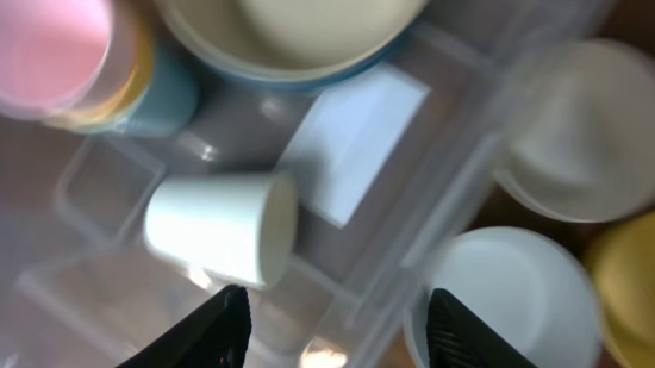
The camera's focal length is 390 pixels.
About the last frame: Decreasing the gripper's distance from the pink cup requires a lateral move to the left.
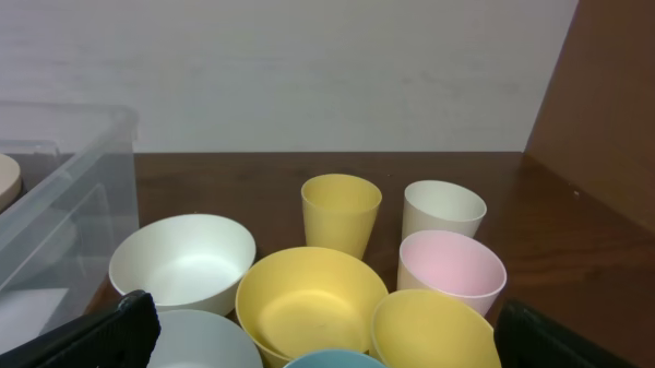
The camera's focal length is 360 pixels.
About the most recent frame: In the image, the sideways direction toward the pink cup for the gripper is right.
